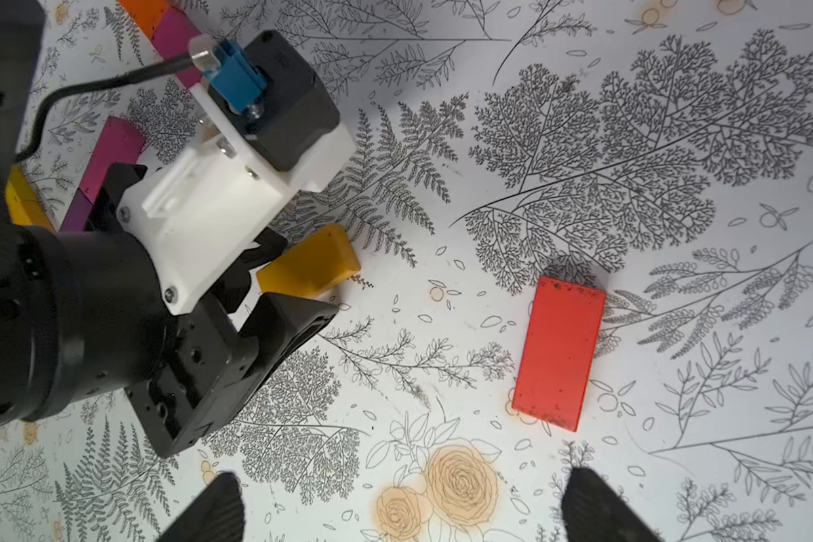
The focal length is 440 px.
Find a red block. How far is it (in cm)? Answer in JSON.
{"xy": [562, 335], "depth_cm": 19.8}
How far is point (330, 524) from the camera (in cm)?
26.0
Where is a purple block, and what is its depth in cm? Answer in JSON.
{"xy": [178, 29], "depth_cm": 30.6}
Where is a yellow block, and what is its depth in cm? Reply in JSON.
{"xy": [317, 261], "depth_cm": 25.3}
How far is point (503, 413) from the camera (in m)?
0.222
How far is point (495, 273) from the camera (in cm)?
22.6
